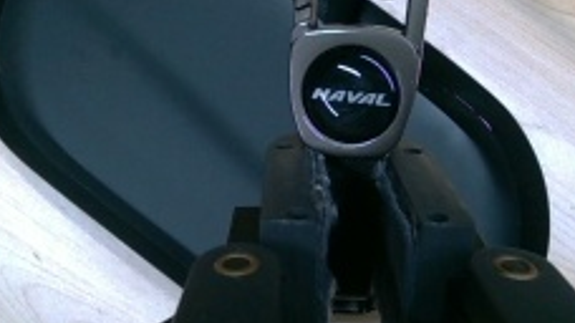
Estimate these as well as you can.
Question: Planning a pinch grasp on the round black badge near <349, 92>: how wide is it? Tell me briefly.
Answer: 1.3 cm

